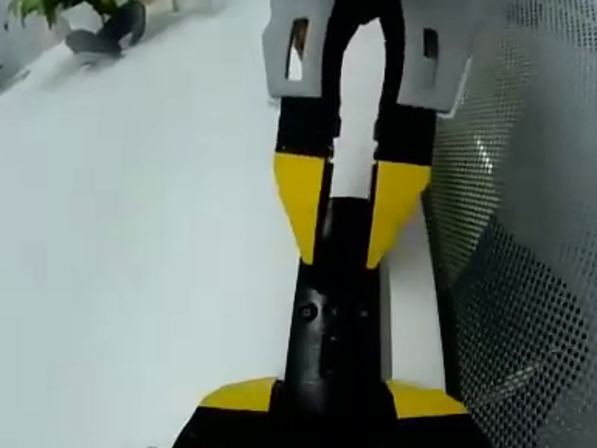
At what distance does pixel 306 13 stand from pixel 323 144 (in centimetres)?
5.7

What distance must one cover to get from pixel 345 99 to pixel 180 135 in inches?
5.82

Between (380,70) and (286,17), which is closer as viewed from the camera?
(286,17)

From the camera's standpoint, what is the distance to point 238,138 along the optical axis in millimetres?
251

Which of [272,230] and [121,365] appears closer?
[121,365]

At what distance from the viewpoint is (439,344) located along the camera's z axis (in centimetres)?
13.5

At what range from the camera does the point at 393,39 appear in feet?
0.39

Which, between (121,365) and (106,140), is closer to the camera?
(121,365)

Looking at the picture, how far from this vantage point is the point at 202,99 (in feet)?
0.99

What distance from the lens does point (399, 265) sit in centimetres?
16.5

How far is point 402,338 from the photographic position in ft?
0.46

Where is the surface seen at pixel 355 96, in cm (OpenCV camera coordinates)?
(5.0, -11.5, 27.8)

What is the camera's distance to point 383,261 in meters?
0.17

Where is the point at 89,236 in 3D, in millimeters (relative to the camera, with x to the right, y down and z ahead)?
(-151, 9, 201)

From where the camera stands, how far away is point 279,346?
0.475 ft

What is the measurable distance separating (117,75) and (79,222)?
1.018 ft

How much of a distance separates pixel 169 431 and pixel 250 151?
19.1 cm

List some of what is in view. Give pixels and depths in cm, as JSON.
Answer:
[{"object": "black remote control", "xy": [327, 354], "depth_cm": 11.9}, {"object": "white table", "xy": [87, 284], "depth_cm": 17.5}]
